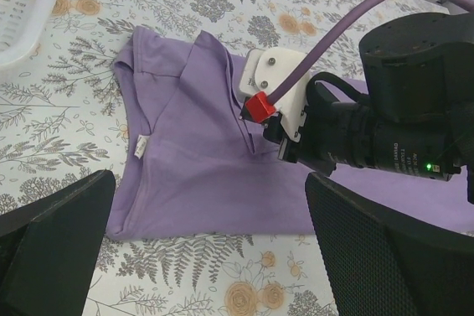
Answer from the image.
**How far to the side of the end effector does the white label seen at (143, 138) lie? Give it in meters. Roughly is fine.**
Left 0.07m

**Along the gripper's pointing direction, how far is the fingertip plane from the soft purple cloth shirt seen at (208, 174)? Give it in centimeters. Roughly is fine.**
14cm

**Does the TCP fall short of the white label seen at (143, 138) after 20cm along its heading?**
Nope

